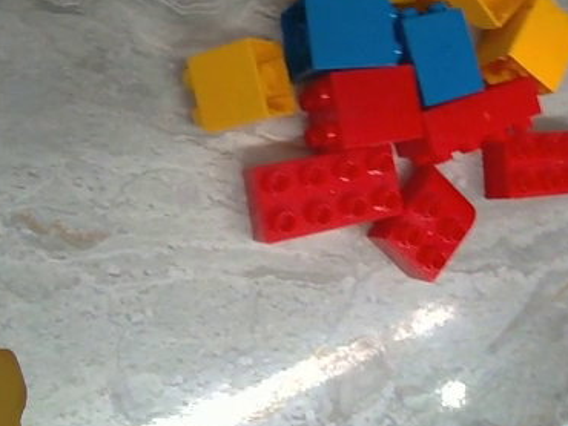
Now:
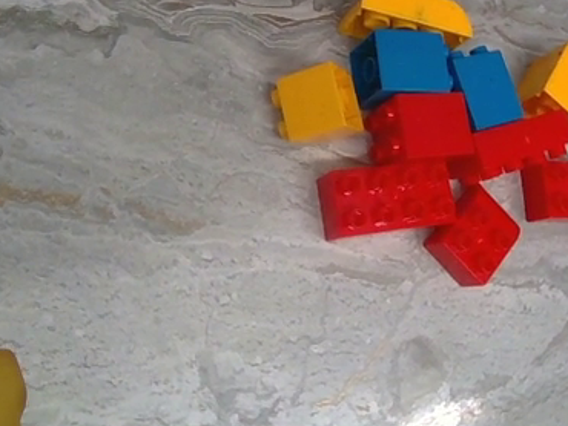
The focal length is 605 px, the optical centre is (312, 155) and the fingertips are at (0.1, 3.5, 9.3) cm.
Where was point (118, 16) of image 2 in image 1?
out of view
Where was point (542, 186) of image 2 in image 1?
[503, 163]
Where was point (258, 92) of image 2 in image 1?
[169, 71]
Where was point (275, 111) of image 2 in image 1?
[188, 94]
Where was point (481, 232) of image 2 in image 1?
[430, 223]
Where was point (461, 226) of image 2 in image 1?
[408, 218]
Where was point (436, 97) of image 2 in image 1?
[380, 72]
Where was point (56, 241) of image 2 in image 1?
out of view
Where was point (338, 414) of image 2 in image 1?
out of view
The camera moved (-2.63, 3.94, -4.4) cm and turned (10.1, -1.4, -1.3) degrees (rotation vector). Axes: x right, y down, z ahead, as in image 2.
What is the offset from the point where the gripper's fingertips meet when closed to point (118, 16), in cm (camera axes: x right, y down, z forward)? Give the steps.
In image 1: out of view, so can't triangulate
Depth by eye ≈ 28.2 cm
Right of the camera = (x - centre x) · depth / focal length = (118 - 312) · 28.2 / 605 = -9.0 cm
Down from the camera = (y - centre y) · depth / focal length = (16 - 155) · 28.2 / 605 = -6.5 cm
From the fingertips = (right, down, depth) - fingertips = (-9.0, -6.5, 28.2) - (0.1, 3.5, 9.3) = (-9.1, -10.0, 18.9) cm
Is that point where the fingertips would close? no
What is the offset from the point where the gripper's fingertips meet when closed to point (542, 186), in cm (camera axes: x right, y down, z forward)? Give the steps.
In image 1: (503, 163)
Lens distortion: small
Corrected for the turn = (503, 163) rotated by (-10.1, 1.4, 1.3) degrees = (522, 276)
Disparity in y = 276 - 186 = 90 px
Pixels from centre = 276 - 155 = 121 px
Depth = (focal length · move down - pixels from centre · move ahead) / disparity = (605 · 3.94 - 121 · (-4.4)) / 90 = (2383.7 - (-532.4)) / 90 = 2916.1 / 90 = 32.4 cm
Right of the camera = (x - centre x) · depth / focal length = (542 - 312) · 32.4 / 605 = 12.3 cm
Down from the camera = (y - centre y) · depth / focal length = (186 - 155) · 32.4 / 605 = 1.7 cm
From the fingertips = (right, down, depth) - fingertips = (12.3, 1.7, 32.4) - (0.1, 3.5, 9.3) = (12.2, -1.8, 23.1) cm
Is that point where the fingertips would close? no
